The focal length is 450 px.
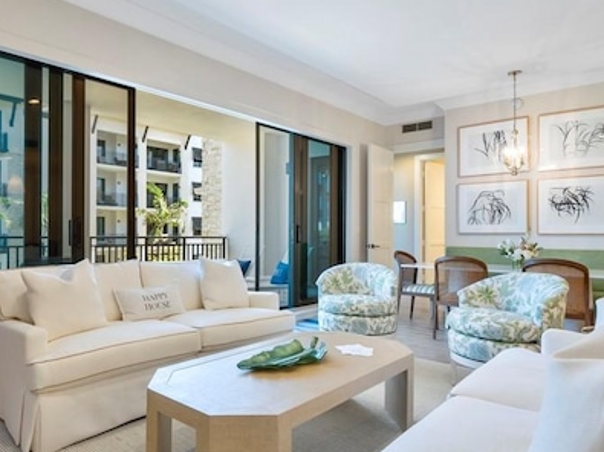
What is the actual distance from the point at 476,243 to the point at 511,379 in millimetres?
4371

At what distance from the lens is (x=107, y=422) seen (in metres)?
2.34

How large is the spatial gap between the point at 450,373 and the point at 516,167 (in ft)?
9.83

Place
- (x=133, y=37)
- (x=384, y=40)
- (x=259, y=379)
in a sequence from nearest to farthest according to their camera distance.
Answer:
(x=259, y=379) → (x=133, y=37) → (x=384, y=40)

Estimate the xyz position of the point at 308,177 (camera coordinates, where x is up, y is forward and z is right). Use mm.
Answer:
(643, 6132, 52)

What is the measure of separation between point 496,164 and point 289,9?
11.5ft

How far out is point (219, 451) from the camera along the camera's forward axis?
5.21 ft

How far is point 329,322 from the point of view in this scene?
13.4ft

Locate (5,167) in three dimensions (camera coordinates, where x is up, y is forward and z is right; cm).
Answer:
(42, 302, -212)

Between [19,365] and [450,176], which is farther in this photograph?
[450,176]

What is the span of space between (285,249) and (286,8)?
4317mm

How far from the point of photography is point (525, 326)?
3.17 m

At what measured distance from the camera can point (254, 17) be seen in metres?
3.90

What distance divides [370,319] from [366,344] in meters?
1.22

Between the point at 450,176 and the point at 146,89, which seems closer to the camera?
the point at 146,89

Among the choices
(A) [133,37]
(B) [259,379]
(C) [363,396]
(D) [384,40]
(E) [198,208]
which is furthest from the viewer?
(E) [198,208]

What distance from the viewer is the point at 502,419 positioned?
1639 millimetres

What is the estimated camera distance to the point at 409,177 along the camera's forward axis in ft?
26.5

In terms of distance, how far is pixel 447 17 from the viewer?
4077mm

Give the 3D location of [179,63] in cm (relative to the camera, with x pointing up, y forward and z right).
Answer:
(147, 402, -112)

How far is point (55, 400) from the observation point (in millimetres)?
2107

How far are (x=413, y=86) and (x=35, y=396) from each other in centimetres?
530

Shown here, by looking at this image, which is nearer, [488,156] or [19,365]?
[19,365]
